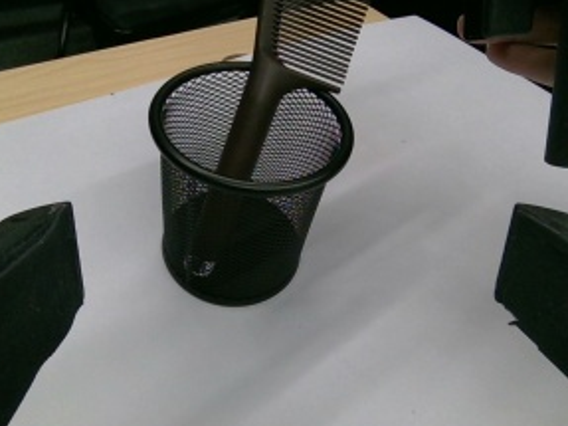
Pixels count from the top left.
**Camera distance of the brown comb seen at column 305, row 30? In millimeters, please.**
Approx. 204 millimeters

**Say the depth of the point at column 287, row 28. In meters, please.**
Approx. 0.203 meters

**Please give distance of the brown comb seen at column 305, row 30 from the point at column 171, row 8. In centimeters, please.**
Approx. 83.8 centimeters

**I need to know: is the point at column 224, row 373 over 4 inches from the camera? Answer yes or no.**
Yes

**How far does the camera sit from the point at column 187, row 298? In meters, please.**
Approx. 0.236 meters

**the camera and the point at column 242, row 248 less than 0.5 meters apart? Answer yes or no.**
Yes

